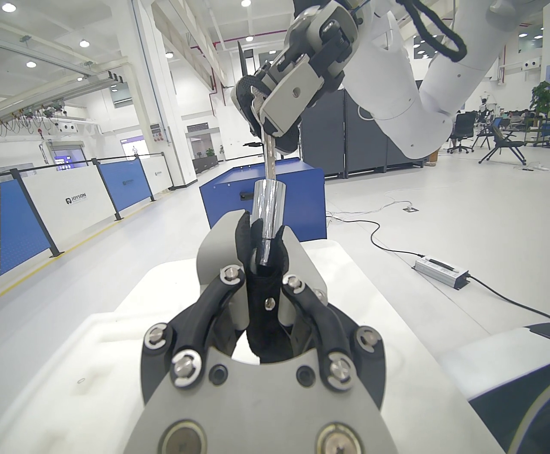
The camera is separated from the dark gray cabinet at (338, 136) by 3668 mm.
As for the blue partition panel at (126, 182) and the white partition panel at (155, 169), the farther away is the white partition panel.
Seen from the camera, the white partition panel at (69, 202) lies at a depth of 2983 mm.
